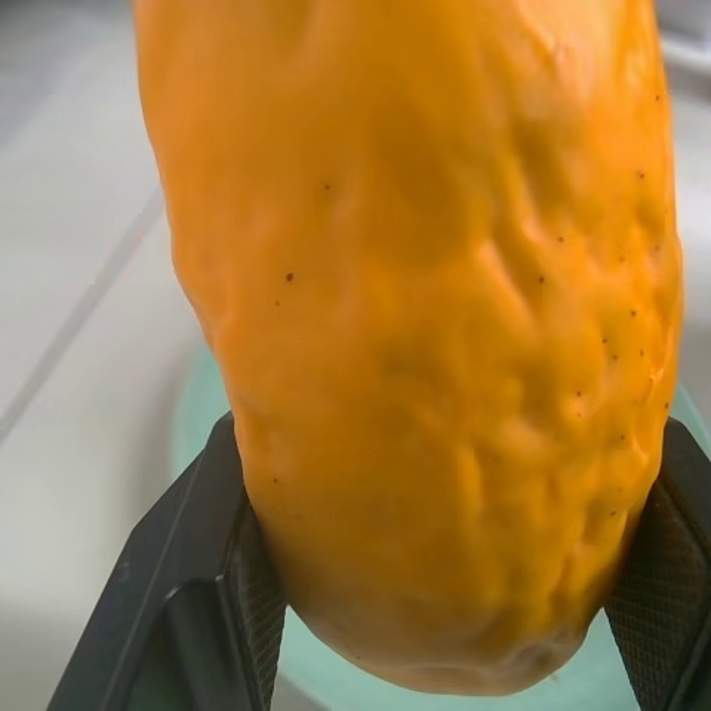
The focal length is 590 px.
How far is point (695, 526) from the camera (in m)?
0.060
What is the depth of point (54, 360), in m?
0.226
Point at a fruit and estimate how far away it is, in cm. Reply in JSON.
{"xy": [424, 311], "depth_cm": 5.1}
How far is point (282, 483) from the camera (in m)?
0.060
